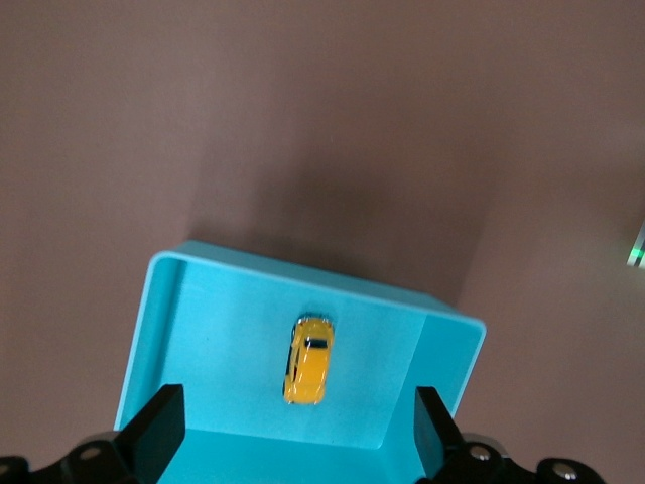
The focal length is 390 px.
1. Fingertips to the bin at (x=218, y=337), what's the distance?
29.9 cm.
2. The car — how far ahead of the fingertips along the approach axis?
Approx. 25.5 cm.
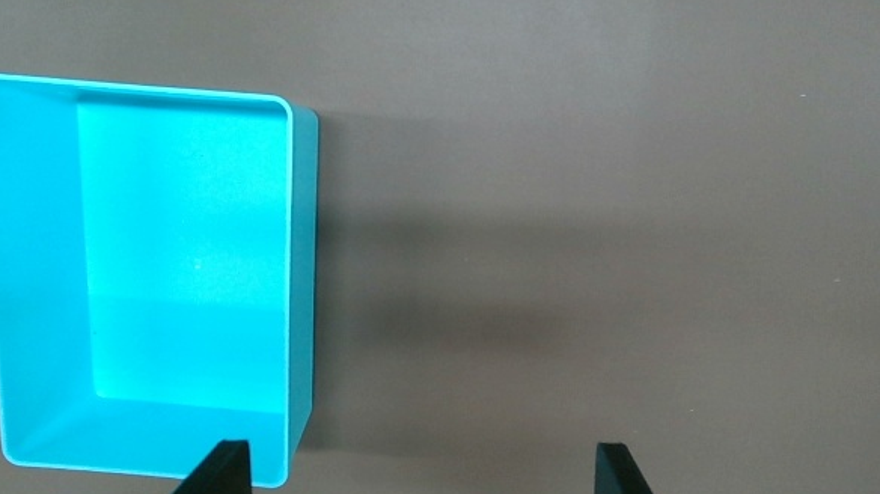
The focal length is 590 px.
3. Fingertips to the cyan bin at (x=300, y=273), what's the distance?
34.9 cm.
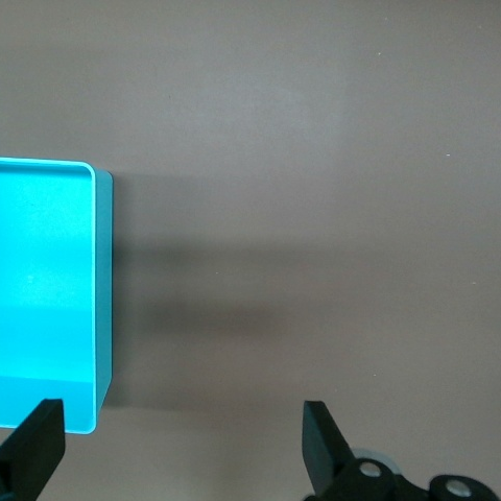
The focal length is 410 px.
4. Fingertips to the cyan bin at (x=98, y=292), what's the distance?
32.8 cm.
